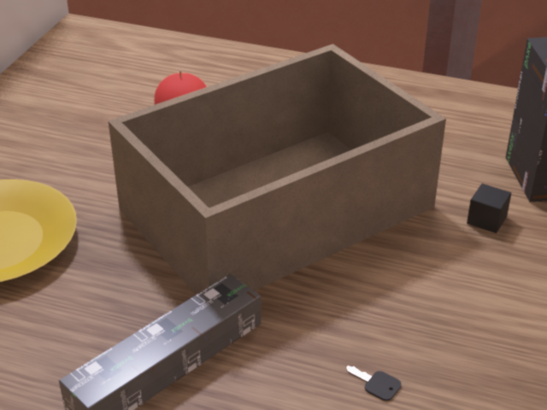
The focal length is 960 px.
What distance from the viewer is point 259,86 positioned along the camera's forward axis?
3.619 feet

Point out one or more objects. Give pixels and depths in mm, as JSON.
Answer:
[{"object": "cube", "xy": [489, 207], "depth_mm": 1042}]

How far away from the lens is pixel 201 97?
1.061 meters

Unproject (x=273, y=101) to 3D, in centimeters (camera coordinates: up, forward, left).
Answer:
(12.2, 112.8, 0.1)

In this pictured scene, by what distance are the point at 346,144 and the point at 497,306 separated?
31.2 centimetres

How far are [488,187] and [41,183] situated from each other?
20.40 inches

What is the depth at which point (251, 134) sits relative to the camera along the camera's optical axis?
1.136 metres

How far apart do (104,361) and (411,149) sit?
392 mm

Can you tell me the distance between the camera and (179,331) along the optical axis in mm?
884

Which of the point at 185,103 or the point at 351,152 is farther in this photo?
the point at 185,103

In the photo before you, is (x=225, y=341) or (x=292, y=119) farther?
(x=292, y=119)

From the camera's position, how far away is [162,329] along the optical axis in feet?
2.909

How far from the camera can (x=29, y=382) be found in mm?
887

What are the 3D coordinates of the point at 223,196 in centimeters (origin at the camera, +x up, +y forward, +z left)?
(0.9, 110.5, 5.8)

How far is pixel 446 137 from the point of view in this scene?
120.7 cm

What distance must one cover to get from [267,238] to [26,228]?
288 millimetres

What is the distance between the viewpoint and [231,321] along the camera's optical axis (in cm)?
90.7

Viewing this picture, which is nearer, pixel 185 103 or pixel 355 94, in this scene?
pixel 185 103
